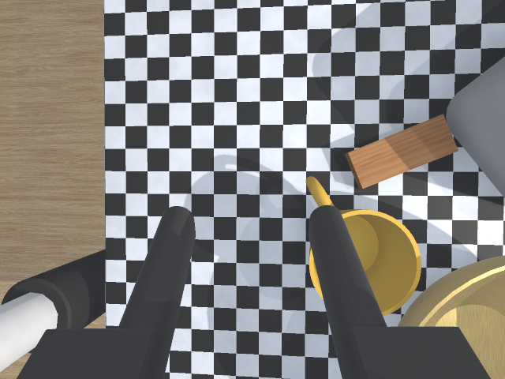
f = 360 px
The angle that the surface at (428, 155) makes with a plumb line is 90 degrees.
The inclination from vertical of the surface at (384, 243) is 5 degrees.
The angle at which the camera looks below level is 85 degrees.
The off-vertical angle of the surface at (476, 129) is 0 degrees.
